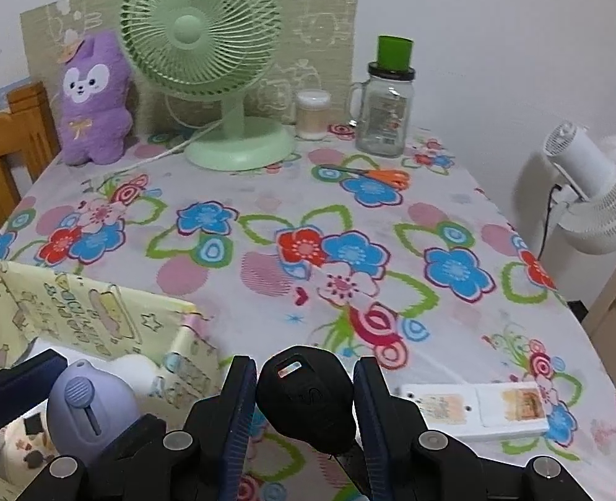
Q: what depth is the black key fob at column 307, row 399 at
A: Around 113 mm.
Q: How far away does point column 368, row 313 sit from the point where this was shot?
A: Around 335 mm.
Q: How much distance separates the camera from point column 472, row 98?
A: Around 677 mm.
Q: Compare point column 589, row 165 with point column 33, row 410: which one is closer to the camera?
A: Point column 33, row 410.
Q: Depth reading at point column 278, row 155?
A: Around 554 mm.
